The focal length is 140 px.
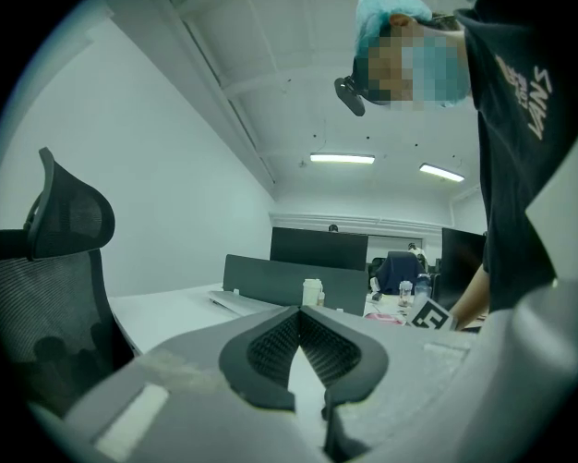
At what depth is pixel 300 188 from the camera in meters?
3.654

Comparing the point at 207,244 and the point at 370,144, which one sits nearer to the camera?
the point at 207,244

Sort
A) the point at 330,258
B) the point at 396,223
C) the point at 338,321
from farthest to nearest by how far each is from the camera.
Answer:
the point at 396,223 → the point at 330,258 → the point at 338,321

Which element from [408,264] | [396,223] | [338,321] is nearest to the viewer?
[338,321]

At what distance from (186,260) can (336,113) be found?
9.958 feet

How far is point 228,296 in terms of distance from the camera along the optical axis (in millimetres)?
662

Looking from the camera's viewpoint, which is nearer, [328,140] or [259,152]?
[328,140]

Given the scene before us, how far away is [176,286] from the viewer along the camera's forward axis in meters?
1.170

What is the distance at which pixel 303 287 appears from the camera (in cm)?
67.4

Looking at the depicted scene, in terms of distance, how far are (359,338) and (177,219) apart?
5.464 ft

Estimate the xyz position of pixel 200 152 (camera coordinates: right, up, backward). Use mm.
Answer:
(-1077, 959, -1419)

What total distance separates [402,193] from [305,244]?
3508 mm

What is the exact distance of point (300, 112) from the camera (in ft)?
6.510

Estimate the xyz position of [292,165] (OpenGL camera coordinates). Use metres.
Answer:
(0.076, 1.685, -3.383)

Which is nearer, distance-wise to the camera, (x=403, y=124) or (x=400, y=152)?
(x=403, y=124)

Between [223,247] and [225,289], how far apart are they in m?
1.278

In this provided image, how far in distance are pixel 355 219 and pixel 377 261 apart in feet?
3.386

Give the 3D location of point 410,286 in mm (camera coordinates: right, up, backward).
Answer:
(815, -366, -715)

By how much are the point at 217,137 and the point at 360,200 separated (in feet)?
10.359

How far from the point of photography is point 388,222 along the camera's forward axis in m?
2.661

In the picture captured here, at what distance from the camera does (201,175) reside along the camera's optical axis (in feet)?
4.849

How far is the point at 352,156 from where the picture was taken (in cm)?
207.3

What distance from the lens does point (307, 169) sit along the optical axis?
340.0 centimetres
